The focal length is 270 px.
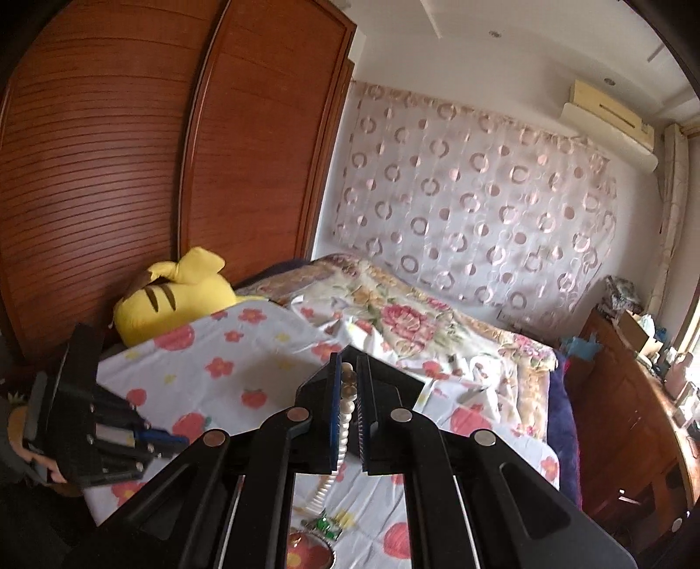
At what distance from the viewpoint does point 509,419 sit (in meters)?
0.660

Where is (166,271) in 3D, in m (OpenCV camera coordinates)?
(-0.504, -0.065, 0.621)

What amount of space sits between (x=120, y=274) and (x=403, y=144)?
203.5cm

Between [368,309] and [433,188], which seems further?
[433,188]

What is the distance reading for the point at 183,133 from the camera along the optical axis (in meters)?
0.636

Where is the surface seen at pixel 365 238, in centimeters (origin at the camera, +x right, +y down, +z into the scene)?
(14.0, -48.8, 228.4)

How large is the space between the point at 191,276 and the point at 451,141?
1.932m

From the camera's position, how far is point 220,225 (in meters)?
0.931

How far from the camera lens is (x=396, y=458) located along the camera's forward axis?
2.67 inches

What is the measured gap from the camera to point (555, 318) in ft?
5.339

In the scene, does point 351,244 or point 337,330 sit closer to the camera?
point 337,330

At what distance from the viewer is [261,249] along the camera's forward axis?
1.202m

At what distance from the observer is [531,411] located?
0.749 m

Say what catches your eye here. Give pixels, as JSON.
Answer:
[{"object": "wooden wardrobe", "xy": [110, 153]}]

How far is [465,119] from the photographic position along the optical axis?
5.151ft

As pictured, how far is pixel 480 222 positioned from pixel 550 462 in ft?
6.002

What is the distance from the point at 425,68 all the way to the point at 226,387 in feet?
8.007

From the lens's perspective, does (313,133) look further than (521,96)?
No
